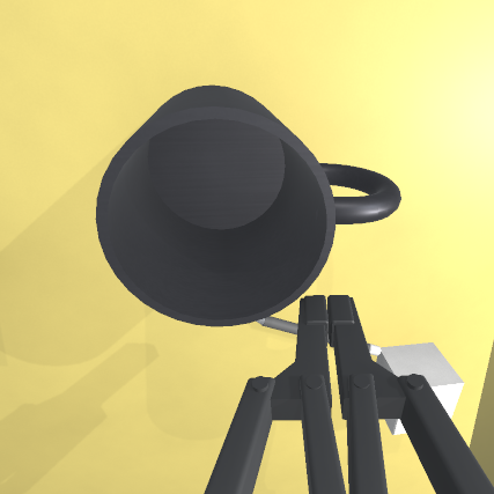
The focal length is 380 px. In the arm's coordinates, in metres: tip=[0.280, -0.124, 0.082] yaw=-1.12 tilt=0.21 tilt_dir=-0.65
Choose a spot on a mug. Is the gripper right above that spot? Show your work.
Mug: pixel (226, 209)
Where the gripper would land: (289, 227)
Gap right in the image ≈ -0.034 m
Gap up in the image ≈ 0.014 m
Image right, in the arm's axes = (cos(yaw), sin(yaw)) = (cos(-1.12), sin(-1.12)) = (0.436, -0.900)
Image up, in the arm's axes = (-sin(yaw), cos(yaw)) = (0.900, 0.436)
Move = gap right × image right + gap up × image up = -0.034 × (0.436, -0.900) + 0.014 × (0.900, 0.436) = (-0.002, 0.037) m
Goal = tip + move = (0.280, -0.124) + (-0.002, 0.037) = (0.278, -0.087) m
Length of the move = √((-0.002)² + 0.037²) = 0.037 m
Lined up (within 0.02 m)? 0.037 ≥ 0.02, so no
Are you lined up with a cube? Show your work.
Cube: pixel (427, 366)
Where the gripper would land: (289, 227)
Gap right in the image ≈ 0.088 m
Gap up in the image ≈ -0.099 m
Image right, in the arm's axes = (cos(yaw), sin(yaw)) = (cos(-1.12), sin(-1.12)) = (0.436, -0.900)
Image up, in the arm's axes = (-sin(yaw), cos(yaw)) = (0.900, 0.436)
Move = gap right × image right + gap up × image up = 0.088 × (0.436, -0.900) + (-0.099) × (0.900, 0.436) = (-0.051, -0.122) m
Goal = tip + move = (0.280, -0.124) + (-0.051, -0.122) = (0.229, -0.246) m
Length of the move = √((-0.051)² + (-0.122)²) = 0.132 m
Lined up (within 0.02 m)? 0.132 ≥ 0.02, so no
